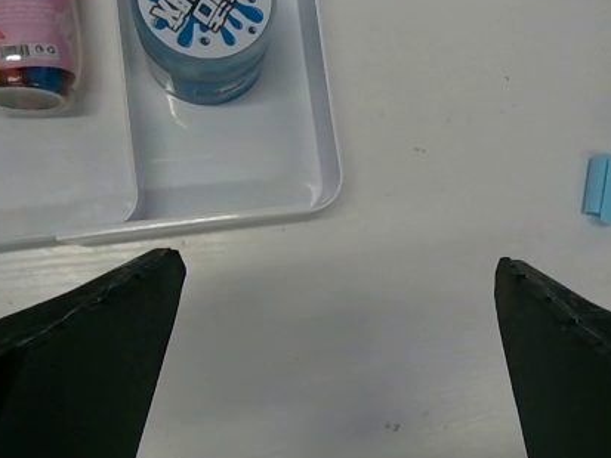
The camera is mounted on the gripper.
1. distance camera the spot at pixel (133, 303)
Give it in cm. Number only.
12.6
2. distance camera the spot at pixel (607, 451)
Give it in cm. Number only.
8.0
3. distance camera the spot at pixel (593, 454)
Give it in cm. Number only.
8.5
